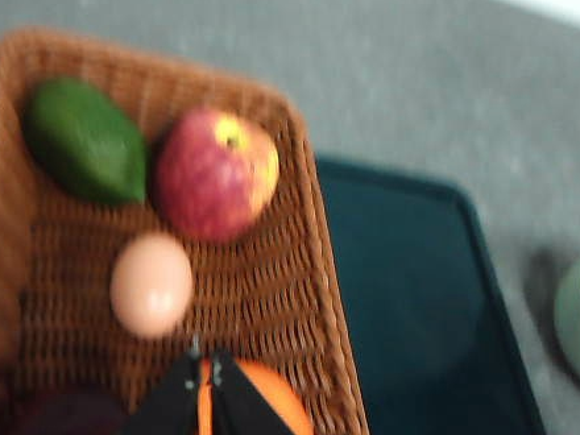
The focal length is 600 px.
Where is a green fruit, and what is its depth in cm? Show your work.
Location: (86, 140)
Endpoints: (30, 91), (144, 198)
Span in the image = sqrt((144 - 30)^2 + (198 - 91)^2) = 156 px
Physical span ≈ 8.6 cm
Depth = focal length * physical span / span in the image = 600 * 8.6 / 156 = 33.1 cm
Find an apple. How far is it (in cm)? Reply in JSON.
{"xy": [216, 170], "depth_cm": 32.2}
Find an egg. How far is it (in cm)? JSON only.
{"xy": [152, 285], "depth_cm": 30.3}
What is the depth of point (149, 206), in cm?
37.5
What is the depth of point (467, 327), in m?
0.439
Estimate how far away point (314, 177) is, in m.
0.370
